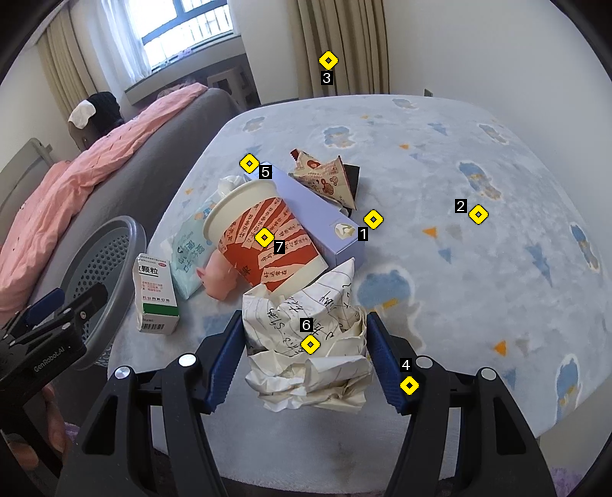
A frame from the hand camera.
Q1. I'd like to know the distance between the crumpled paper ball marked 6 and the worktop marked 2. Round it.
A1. 25 cm.

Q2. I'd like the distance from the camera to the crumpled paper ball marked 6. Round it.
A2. 9 cm.

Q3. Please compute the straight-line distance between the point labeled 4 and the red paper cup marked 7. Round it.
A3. 12 cm.

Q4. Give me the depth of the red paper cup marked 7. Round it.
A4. 15 cm.

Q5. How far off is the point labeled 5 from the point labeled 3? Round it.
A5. 158 cm.

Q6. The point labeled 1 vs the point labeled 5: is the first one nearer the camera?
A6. Yep.

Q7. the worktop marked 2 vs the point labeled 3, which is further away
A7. The point labeled 3.

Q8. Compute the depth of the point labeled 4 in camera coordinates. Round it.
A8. 6 cm.

